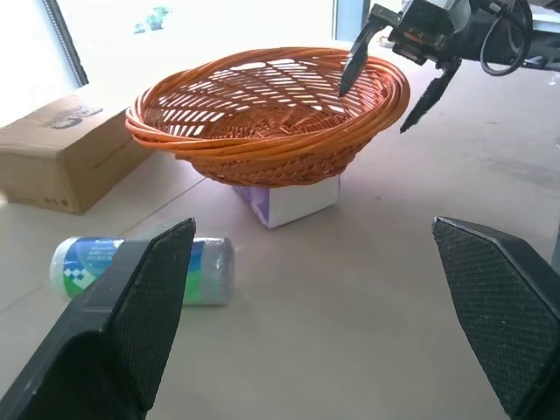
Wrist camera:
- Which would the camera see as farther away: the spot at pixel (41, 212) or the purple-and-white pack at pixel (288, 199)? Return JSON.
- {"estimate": "spot at pixel (41, 212)"}
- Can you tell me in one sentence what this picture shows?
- A robot gripper's view of a pale tabletop shows an orange-brown wicker basket resting on a small box, with a cardboard box, a clear-wrapped roll and another robotic gripper nearby.
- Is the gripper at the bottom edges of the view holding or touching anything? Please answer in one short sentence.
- No, its two dark jaws are open with nothing between them.
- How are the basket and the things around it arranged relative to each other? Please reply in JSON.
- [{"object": "wicker basket", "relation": "on", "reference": "purple and white box"}, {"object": "cardboard box", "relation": "next to", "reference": "wicker basket"}]
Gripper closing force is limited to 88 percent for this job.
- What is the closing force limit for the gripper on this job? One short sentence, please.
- The gripper closing force limit is 88 percent.
